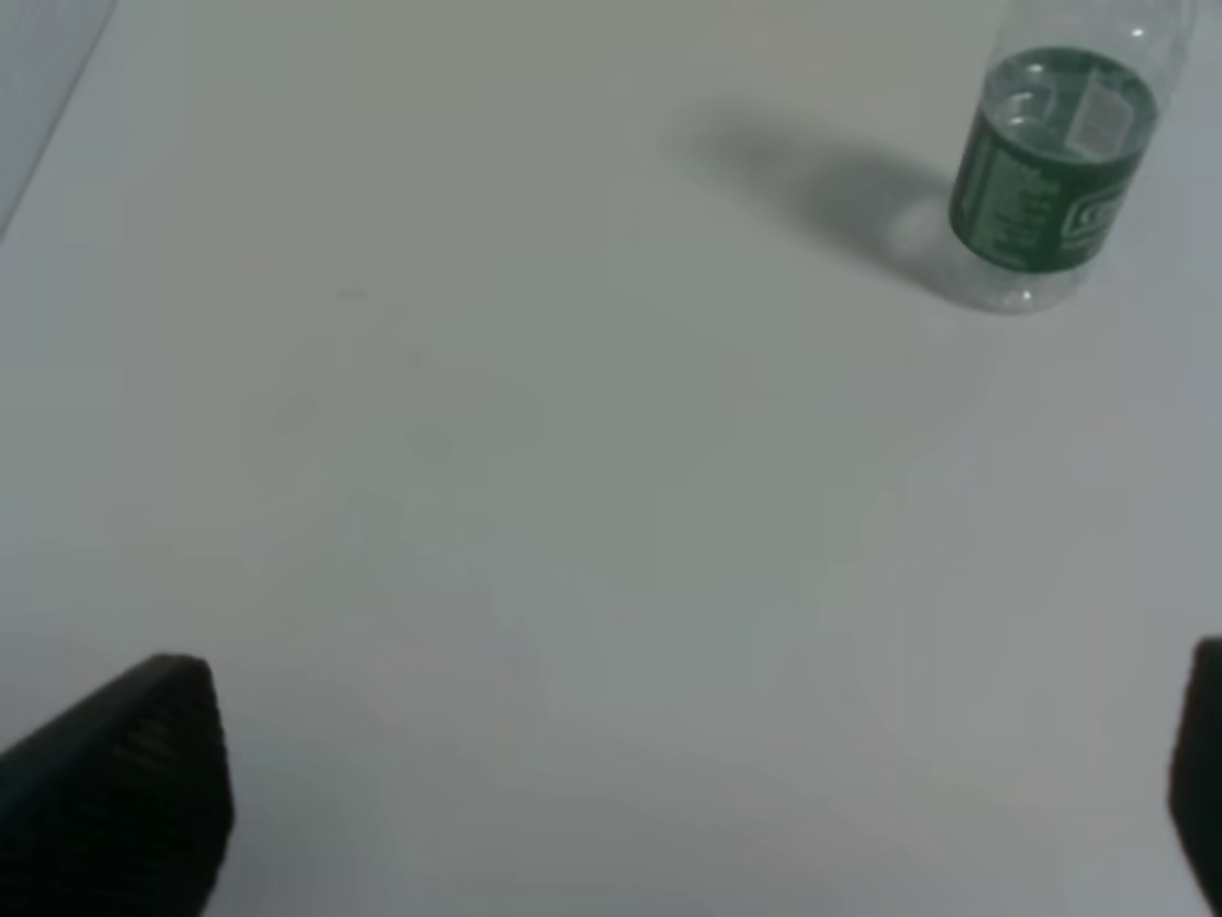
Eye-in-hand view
Guess how far the bottle located at (1083, 71) is from the lens.
14.8 in.
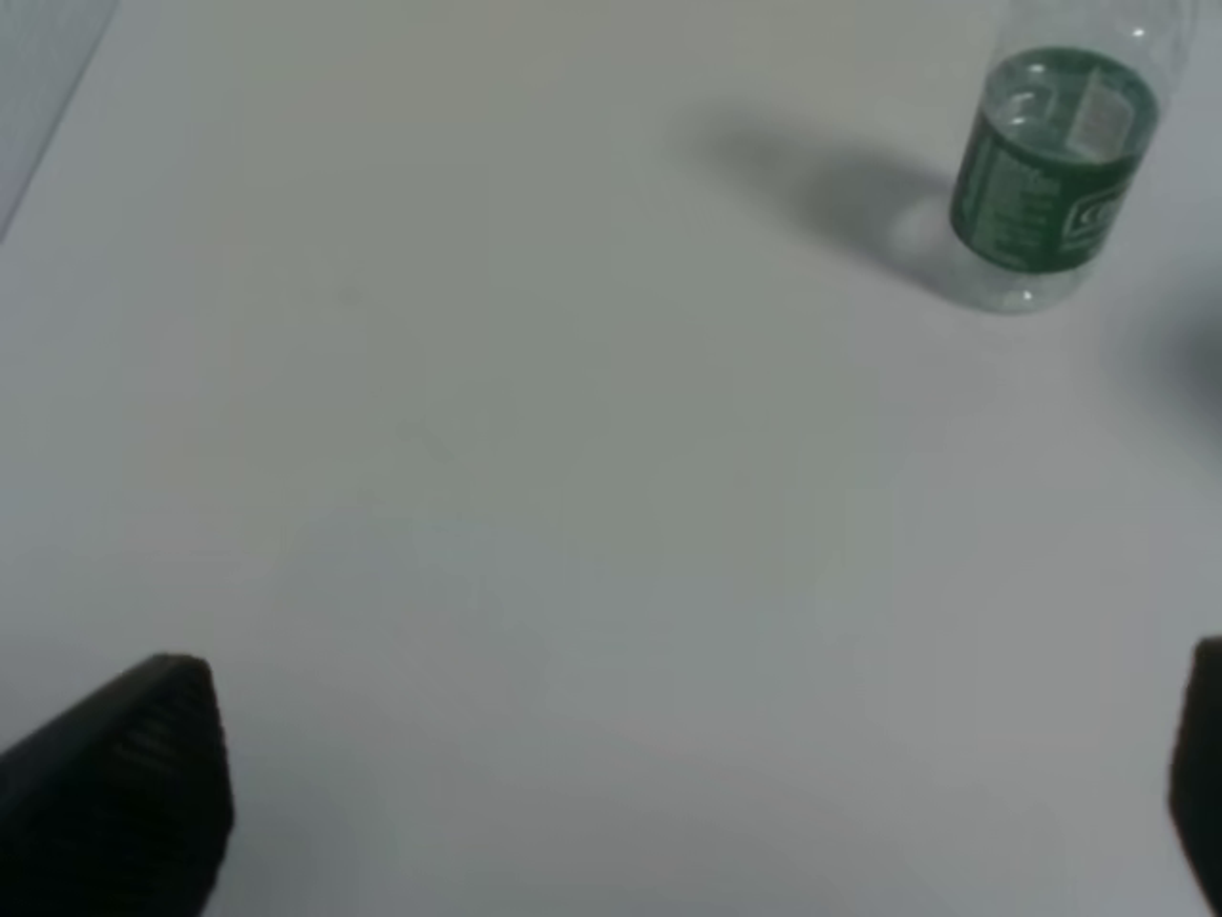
Guess how far the green label located at (1045, 180) is from the lens.
15.5 in.
